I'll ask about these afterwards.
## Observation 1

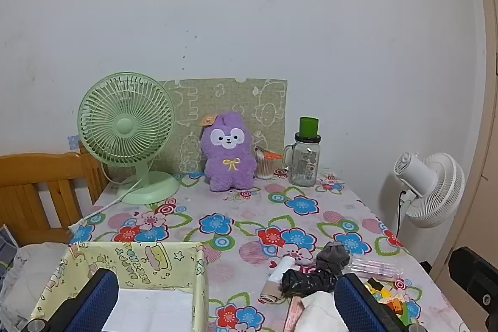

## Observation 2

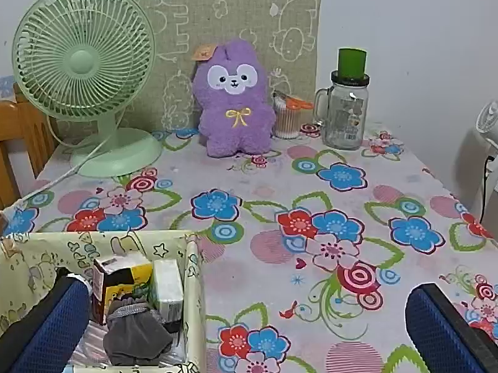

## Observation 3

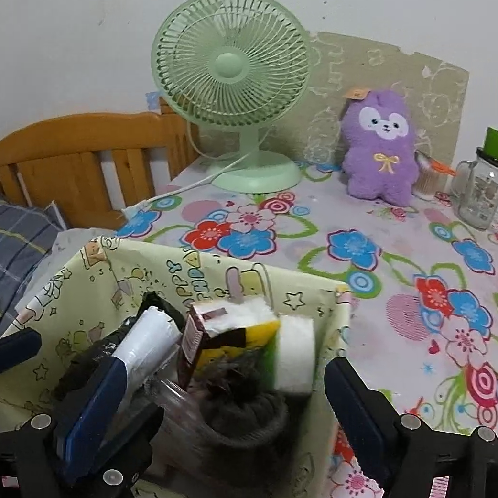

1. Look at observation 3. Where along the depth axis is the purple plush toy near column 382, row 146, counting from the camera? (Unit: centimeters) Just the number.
39.9
